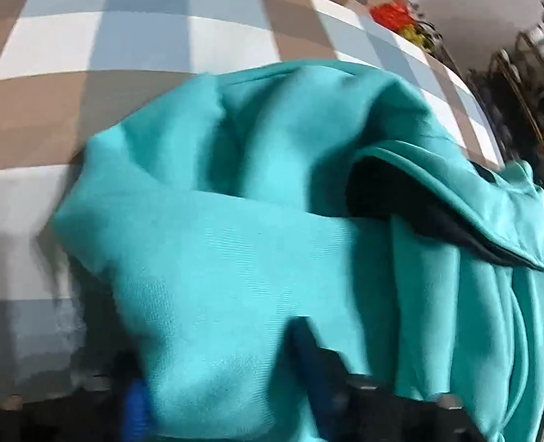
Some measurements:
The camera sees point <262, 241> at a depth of 4 in.
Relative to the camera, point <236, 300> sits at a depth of 3 in.
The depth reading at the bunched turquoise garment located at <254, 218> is 4 in.
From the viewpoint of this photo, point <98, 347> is 4 in away.
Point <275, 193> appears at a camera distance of 4 in.
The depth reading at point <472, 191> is 4 in.
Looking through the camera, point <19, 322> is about 3 in away.
